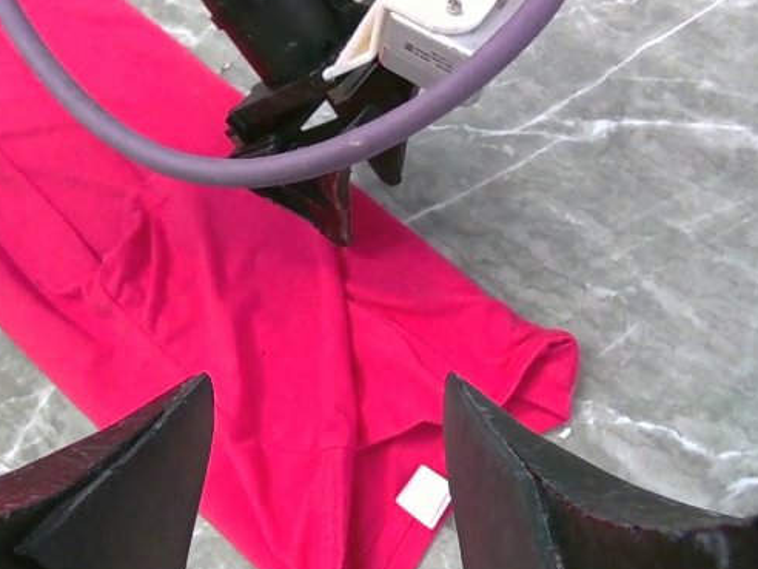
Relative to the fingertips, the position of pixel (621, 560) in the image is lower.
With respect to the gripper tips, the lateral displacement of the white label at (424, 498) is 4.8 centimeters to the right.
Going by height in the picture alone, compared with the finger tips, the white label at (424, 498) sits lower.
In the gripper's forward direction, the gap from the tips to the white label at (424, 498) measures 5.7 centimeters.
